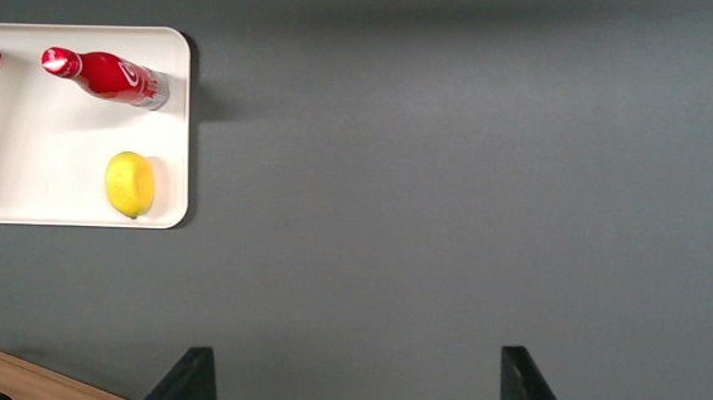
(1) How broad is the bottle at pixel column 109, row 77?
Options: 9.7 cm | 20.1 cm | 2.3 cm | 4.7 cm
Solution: 4.7 cm
